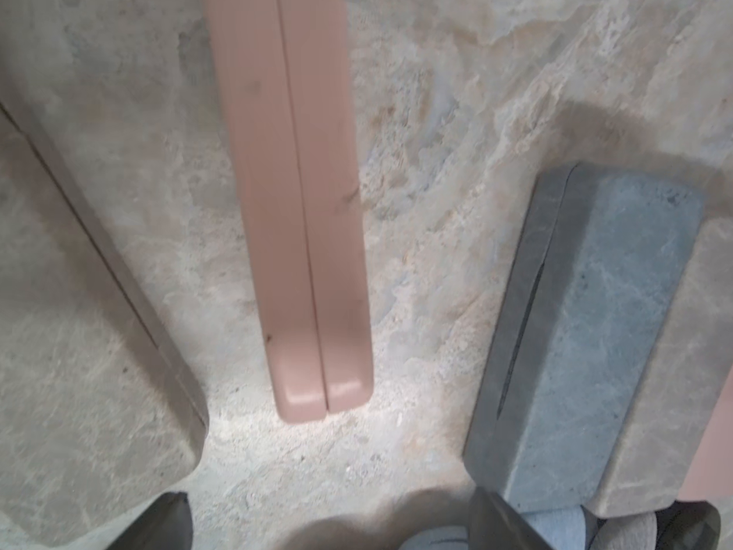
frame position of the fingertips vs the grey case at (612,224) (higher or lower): lower
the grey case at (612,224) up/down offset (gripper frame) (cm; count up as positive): 3.4
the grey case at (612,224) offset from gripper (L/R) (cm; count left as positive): -12.0
